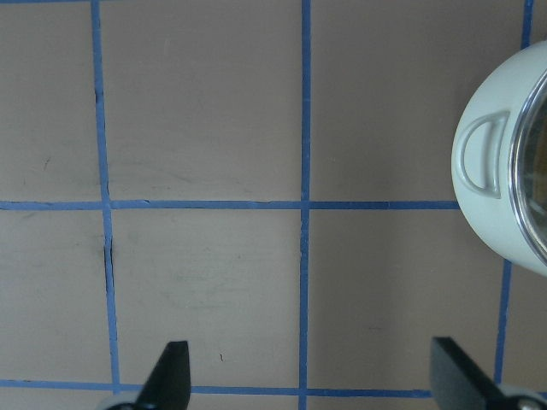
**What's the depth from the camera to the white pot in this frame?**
32.8 centimetres

